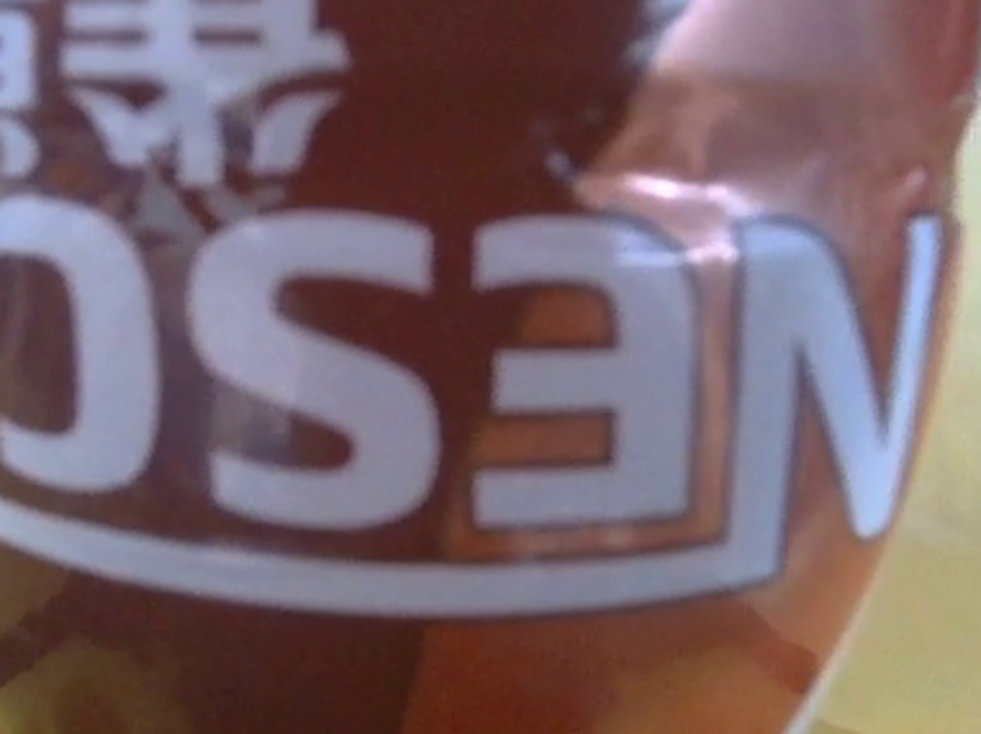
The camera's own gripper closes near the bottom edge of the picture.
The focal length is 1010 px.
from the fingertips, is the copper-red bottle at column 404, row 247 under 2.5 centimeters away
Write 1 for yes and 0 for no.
0
